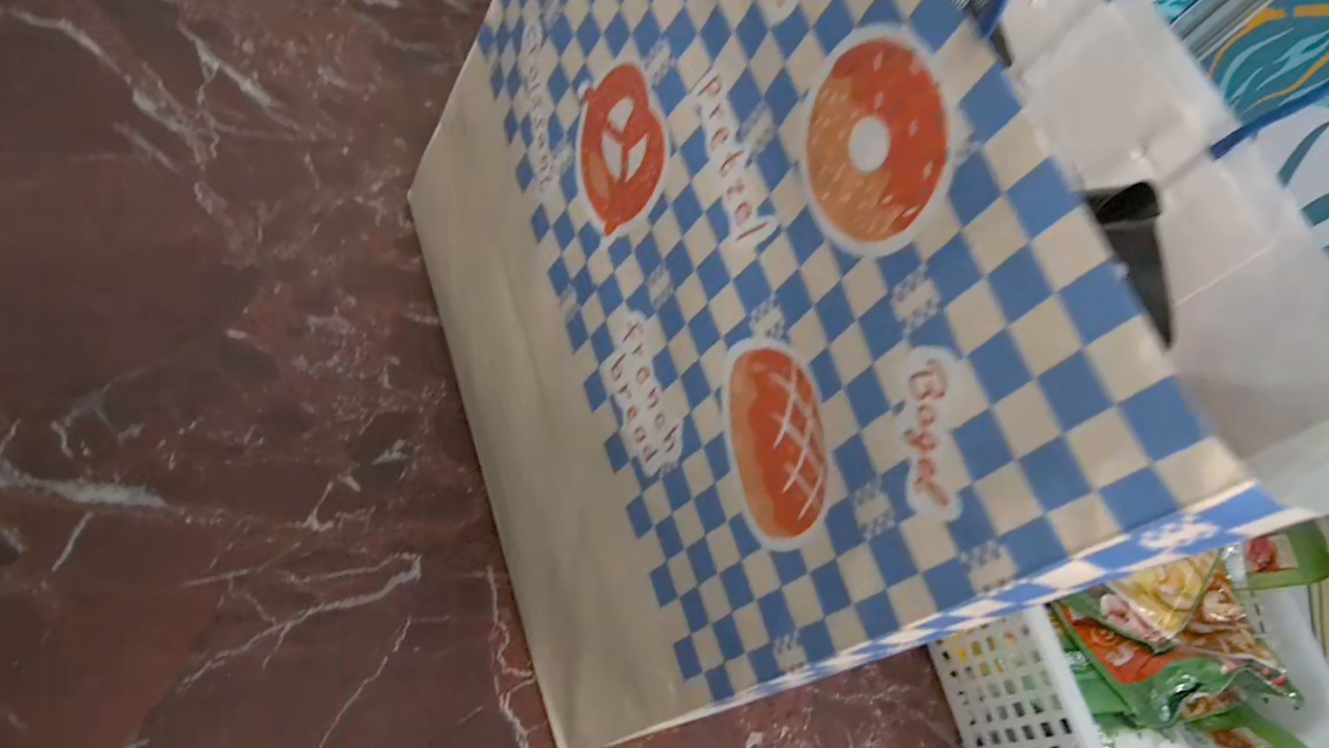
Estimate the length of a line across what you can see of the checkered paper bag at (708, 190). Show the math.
Physical size ≈ 32.5 cm
Endpoints: (432, 281), (1173, 38)
Apparent size = √((1173 − 432)² + (281 − 38)²) = 780 px
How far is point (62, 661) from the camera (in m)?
0.264
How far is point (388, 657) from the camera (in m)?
0.317
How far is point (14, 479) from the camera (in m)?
0.280
